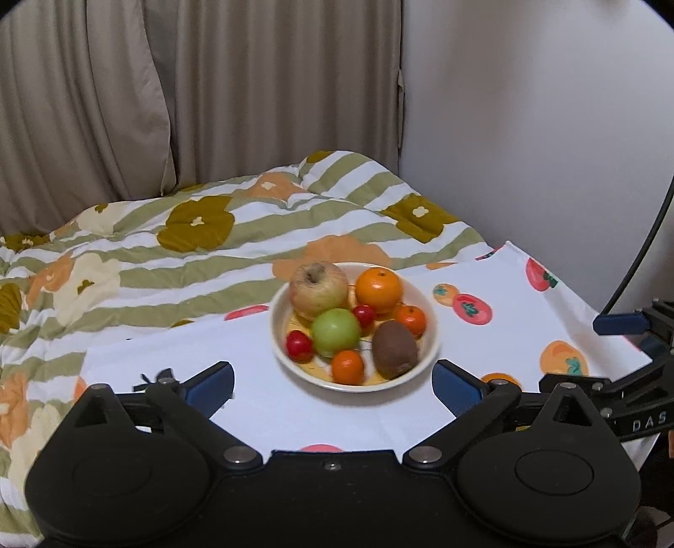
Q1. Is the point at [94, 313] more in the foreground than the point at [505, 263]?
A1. No.

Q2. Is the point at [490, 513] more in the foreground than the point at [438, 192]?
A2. Yes.

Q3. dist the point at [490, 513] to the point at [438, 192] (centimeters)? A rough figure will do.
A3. 138 centimeters.

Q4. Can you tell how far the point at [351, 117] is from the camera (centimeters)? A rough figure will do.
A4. 130 centimeters.

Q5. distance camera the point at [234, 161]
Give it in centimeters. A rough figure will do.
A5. 122 centimeters.

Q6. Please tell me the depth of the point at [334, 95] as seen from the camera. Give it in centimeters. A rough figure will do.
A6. 120 centimeters.

